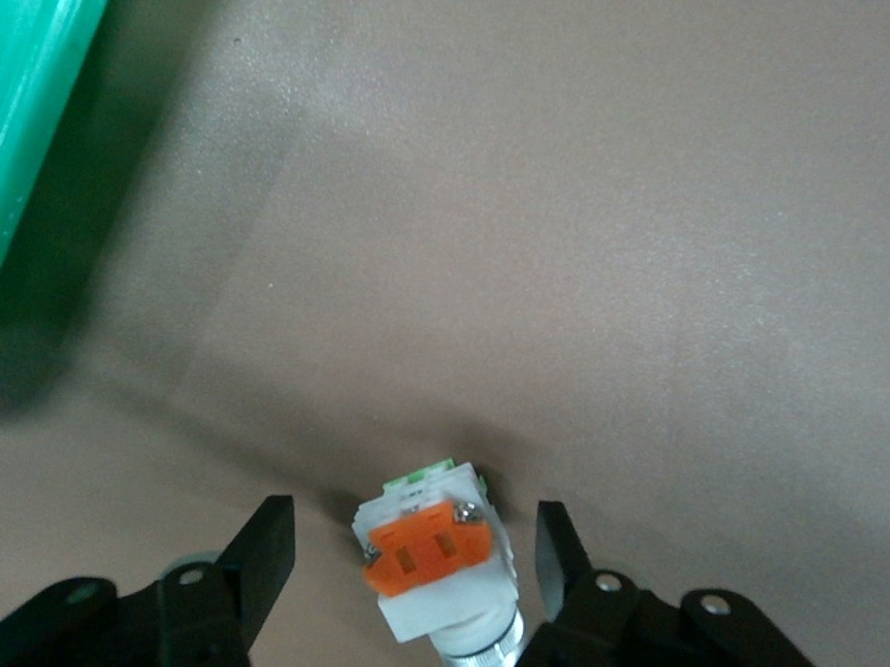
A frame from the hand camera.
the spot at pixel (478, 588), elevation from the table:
30 millimetres
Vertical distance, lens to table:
155 millimetres
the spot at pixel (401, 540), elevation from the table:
28 millimetres
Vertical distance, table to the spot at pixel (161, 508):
0 millimetres
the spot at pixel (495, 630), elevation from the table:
27 millimetres
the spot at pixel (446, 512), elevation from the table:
26 millimetres
